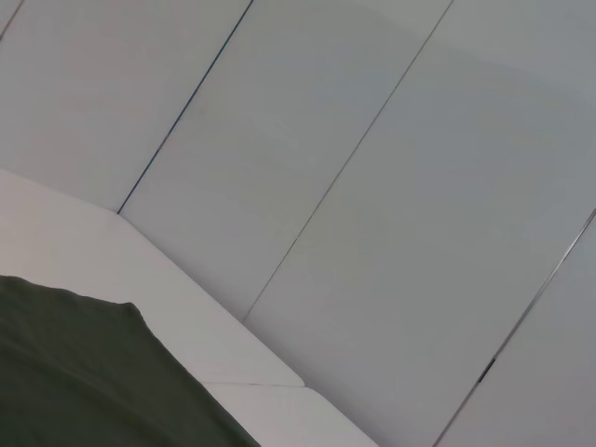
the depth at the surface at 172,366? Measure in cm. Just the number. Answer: 64.2
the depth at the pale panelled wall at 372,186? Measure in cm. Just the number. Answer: 100.3
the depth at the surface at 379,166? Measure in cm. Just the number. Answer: 100.6
